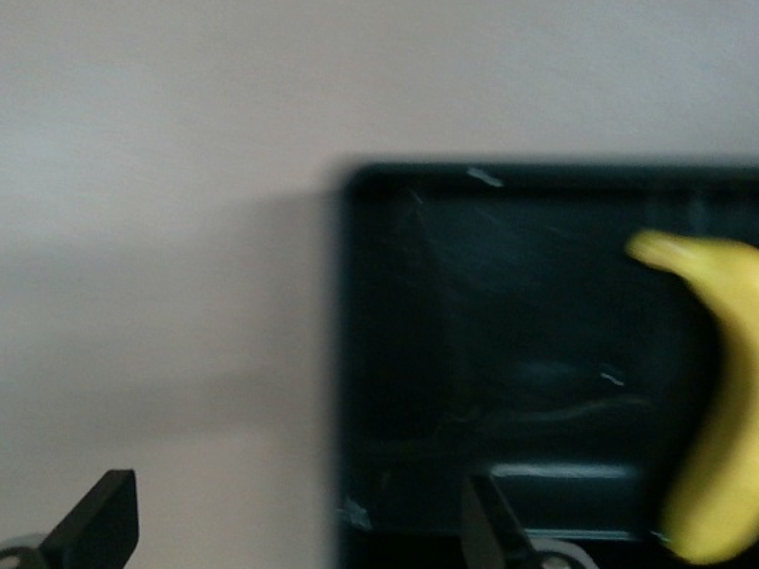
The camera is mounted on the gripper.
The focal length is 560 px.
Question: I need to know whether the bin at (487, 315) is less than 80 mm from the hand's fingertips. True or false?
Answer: False

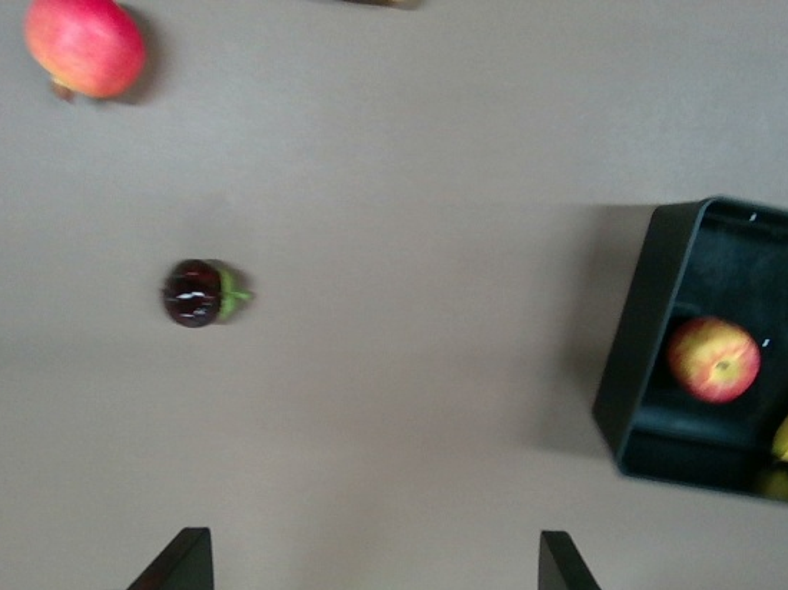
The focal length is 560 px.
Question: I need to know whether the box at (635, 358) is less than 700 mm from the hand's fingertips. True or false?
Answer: True

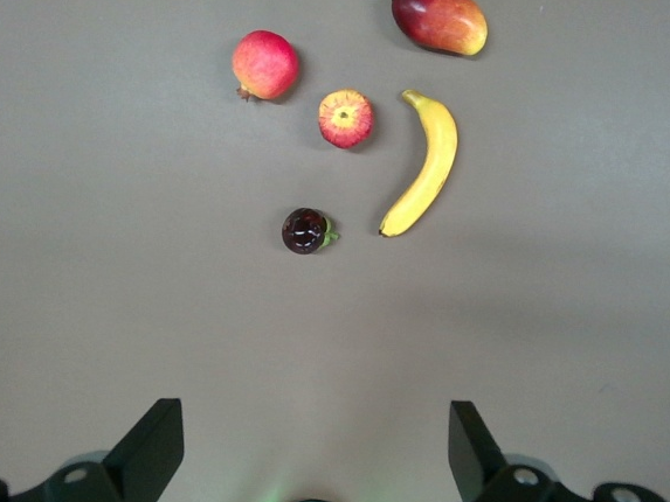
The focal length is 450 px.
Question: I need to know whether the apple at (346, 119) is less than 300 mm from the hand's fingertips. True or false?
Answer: False

